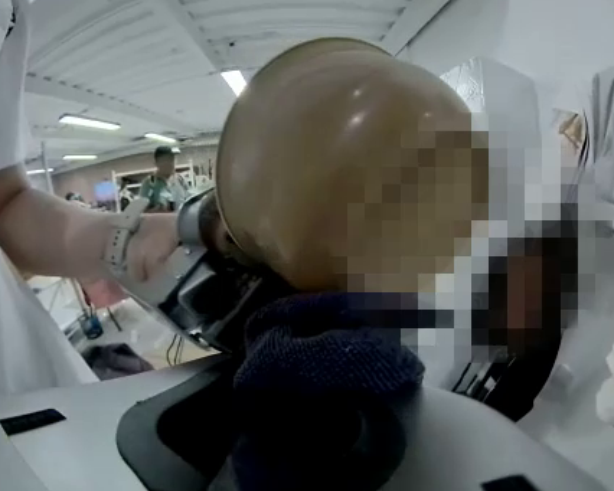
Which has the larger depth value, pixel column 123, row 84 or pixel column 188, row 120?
When pixel column 123, row 84 and pixel column 188, row 120 are compared by camera distance, the farther is pixel column 188, row 120.

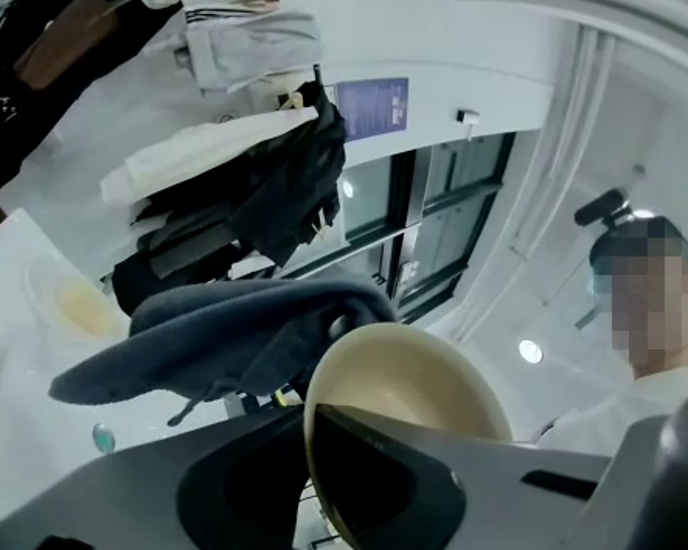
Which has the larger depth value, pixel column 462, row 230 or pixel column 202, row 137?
When pixel column 462, row 230 and pixel column 202, row 137 are compared by camera distance, the farther is pixel column 462, row 230.

